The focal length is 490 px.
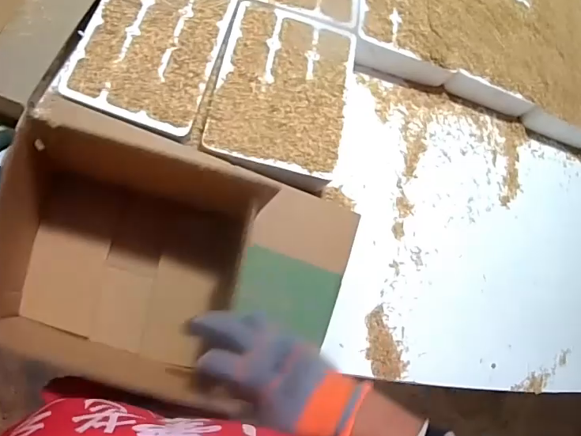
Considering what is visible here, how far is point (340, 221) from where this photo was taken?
638 mm

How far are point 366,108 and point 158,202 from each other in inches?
15.02

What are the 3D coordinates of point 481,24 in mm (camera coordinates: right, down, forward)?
(343, -333, 762)

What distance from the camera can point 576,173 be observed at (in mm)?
874

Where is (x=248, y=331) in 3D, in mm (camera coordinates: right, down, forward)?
(-35, 96, 403)

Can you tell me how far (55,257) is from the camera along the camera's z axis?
0.532 metres

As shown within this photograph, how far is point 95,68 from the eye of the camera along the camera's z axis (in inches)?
22.66

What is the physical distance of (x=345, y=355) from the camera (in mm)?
667

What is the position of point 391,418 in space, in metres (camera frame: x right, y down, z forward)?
(0.087, 0.170, 0.381)

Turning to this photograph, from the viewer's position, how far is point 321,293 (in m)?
0.611

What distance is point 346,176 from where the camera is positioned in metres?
0.726

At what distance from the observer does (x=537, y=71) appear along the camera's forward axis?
0.786 m

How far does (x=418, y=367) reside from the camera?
697 mm

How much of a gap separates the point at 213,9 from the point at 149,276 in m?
0.380
